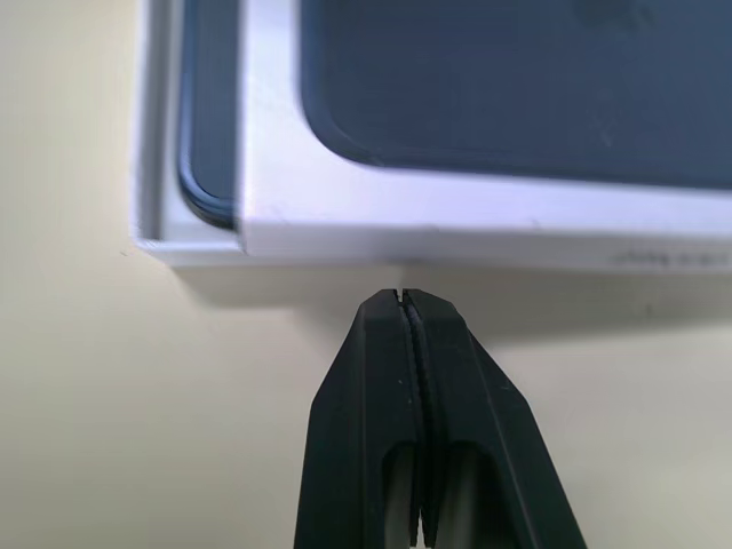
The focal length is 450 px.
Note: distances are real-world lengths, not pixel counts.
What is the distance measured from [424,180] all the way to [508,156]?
2.0 centimetres

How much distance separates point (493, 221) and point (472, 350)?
0.097ft

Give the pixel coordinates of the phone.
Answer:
(206, 148)

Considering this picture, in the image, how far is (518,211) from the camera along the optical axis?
0.295 feet

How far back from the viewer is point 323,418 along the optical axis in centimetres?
6.3

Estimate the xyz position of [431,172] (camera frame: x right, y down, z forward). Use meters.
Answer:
(0.014, -0.020, 0.089)

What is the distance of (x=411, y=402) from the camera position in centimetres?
6.3

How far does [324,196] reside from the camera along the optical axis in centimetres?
8.4

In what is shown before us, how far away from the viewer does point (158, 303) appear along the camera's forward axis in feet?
0.373

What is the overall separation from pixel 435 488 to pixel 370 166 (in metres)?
0.057

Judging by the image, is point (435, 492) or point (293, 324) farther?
point (293, 324)

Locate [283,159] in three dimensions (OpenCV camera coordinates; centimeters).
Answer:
(-1.5, -2.1, 8.5)

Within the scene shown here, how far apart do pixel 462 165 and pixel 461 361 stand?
0.139ft

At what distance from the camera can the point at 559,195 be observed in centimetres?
9.3

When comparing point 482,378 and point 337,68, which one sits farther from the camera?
point 337,68

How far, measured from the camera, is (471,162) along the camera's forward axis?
0.092 metres

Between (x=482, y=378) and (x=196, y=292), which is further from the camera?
(x=196, y=292)

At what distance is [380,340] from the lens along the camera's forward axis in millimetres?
73
